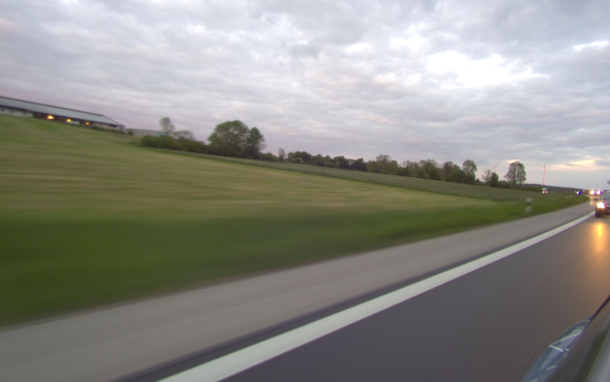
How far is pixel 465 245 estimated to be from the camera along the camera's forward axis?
8543mm

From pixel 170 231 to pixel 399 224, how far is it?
260 inches

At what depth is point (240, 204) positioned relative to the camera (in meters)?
14.8

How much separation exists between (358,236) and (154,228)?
4.95m

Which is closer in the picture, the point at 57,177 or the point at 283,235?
the point at 283,235

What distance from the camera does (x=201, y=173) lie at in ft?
108

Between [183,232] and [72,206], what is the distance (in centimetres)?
495

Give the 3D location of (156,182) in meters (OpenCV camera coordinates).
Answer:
(-9.19, -0.52, 19.80)

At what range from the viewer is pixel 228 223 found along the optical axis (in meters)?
8.39

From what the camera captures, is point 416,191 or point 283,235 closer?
point 283,235

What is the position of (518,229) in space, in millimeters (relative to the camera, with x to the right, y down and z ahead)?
(7941, 1378, 12066)

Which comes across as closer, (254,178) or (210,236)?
(210,236)

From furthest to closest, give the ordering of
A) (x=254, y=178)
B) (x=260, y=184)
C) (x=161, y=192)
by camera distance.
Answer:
(x=254, y=178), (x=260, y=184), (x=161, y=192)

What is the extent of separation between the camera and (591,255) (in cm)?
749

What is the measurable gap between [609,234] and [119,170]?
1066 inches

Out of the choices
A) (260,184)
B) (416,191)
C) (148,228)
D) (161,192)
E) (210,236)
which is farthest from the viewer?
(416,191)

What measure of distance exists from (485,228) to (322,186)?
19575 millimetres

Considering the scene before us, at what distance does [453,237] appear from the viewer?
9.84 metres

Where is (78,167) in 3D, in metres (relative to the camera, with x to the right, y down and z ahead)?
(-16.17, -1.64, 22.73)

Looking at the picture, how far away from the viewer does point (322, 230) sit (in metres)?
8.78

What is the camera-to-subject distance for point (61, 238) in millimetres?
5914

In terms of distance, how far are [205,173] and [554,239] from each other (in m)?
28.5

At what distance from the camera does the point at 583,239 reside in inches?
388
